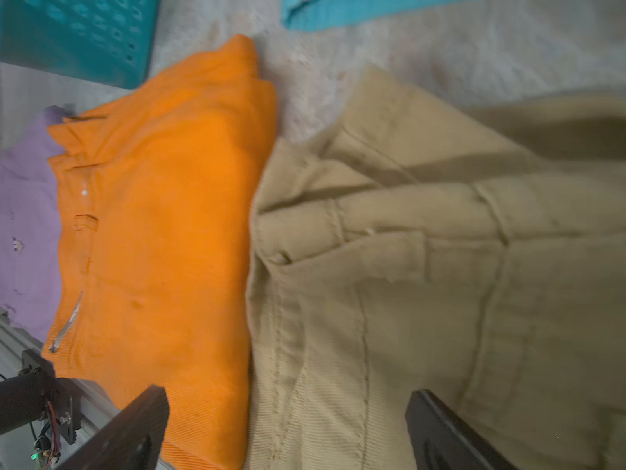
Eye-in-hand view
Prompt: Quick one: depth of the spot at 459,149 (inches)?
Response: Approx. 4.6 inches.

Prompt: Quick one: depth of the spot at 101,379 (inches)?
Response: Approx. 8.5 inches.

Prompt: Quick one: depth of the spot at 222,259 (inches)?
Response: Approx. 6.0 inches.

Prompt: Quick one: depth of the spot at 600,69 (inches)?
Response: Approx. 4.3 inches.

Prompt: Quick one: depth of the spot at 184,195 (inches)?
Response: Approx. 6.5 inches.

